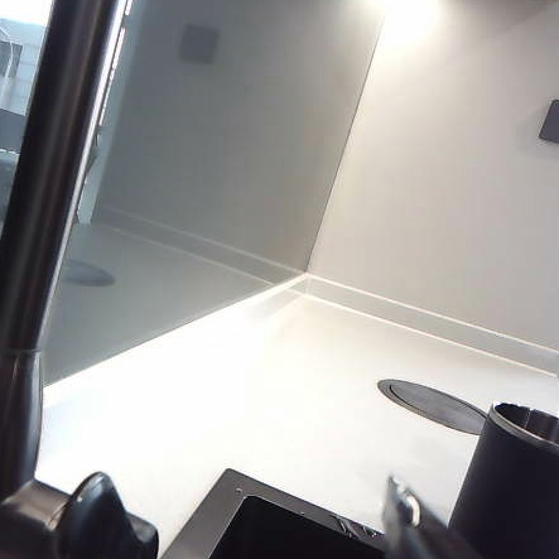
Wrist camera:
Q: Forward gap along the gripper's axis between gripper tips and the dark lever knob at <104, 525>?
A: roughly 3.7 cm
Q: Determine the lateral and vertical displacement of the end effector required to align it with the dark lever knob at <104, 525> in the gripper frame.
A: left 2.1 cm; down 5.6 cm
